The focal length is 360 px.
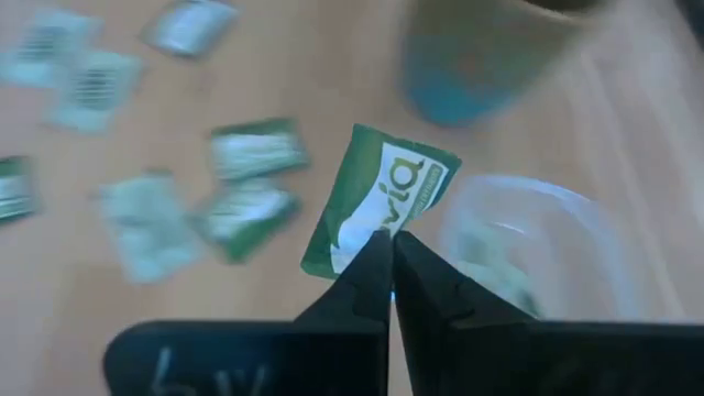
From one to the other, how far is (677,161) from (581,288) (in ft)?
0.574

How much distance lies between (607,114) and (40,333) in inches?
16.52

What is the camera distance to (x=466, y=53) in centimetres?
18.4

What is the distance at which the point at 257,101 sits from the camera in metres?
0.241

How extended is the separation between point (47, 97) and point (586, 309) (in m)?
0.358

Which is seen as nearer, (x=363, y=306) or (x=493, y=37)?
(x=363, y=306)

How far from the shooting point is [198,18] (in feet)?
0.844

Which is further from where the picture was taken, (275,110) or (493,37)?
(275,110)

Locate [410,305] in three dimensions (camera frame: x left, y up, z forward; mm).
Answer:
(-13, -24, 79)

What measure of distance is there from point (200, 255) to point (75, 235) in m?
0.064

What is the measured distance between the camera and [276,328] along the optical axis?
0.115 ft

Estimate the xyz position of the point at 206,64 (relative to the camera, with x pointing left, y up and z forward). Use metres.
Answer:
(0.101, 0.092, 0.245)

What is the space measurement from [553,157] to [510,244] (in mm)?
94

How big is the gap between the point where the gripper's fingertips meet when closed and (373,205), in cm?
1.7

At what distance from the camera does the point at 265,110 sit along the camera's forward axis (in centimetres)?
23.9

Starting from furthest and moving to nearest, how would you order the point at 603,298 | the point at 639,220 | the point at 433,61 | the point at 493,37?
the point at 639,220
the point at 603,298
the point at 433,61
the point at 493,37

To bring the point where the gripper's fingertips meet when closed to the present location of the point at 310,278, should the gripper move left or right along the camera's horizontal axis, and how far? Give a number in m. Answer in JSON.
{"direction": "left", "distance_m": 0.034}

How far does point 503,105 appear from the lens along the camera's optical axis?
0.219 m

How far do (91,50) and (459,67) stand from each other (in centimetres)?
23.3

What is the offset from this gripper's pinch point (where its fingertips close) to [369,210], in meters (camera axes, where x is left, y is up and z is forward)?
(0.005, 0.014, 0.006)

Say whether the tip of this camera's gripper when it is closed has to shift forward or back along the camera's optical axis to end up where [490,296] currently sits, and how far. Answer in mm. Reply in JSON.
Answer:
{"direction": "back", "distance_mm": 41}

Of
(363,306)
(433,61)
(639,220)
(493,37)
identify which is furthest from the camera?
(639,220)

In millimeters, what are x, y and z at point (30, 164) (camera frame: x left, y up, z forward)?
(177, 18, 194)

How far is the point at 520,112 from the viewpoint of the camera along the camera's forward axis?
0.288m

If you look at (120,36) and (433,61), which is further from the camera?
(120,36)

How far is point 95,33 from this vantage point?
9.32 inches

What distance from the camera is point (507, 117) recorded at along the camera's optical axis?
0.283 meters
